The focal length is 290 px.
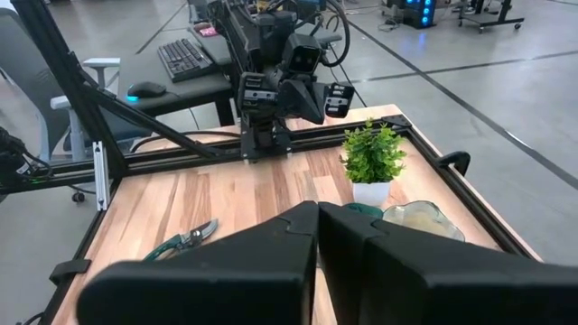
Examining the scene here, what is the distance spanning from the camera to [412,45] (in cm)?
392.1

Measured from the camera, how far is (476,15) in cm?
431.8

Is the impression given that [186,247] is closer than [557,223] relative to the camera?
Yes

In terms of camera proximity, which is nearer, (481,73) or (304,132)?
(304,132)

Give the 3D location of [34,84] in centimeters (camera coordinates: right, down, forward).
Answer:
(-120.0, -37.6, 137.3)

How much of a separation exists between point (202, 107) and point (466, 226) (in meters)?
0.863

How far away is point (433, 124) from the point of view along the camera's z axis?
7.925 feet

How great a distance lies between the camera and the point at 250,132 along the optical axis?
0.789 metres

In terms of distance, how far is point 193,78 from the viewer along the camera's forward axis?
1010 mm

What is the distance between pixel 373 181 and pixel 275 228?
48.8 cm

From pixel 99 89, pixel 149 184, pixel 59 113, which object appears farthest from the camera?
pixel 59 113

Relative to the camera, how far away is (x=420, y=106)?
8.683 ft

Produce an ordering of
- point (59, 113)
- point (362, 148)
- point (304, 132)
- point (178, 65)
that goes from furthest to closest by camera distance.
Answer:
point (59, 113), point (178, 65), point (304, 132), point (362, 148)

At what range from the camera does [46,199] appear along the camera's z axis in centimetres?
190.3

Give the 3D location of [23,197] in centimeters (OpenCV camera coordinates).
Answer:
(-177.5, 22.0, 194.2)

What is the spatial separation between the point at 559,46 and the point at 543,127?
2.086m

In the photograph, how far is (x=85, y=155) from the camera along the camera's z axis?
1.483 metres

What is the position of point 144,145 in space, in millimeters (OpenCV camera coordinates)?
(-402, -51, 810)

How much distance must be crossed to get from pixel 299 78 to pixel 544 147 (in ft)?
7.992

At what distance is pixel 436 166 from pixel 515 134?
212.9cm

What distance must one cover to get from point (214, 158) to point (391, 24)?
491.5cm

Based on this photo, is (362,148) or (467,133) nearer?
(362,148)

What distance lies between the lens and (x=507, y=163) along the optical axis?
1.964m
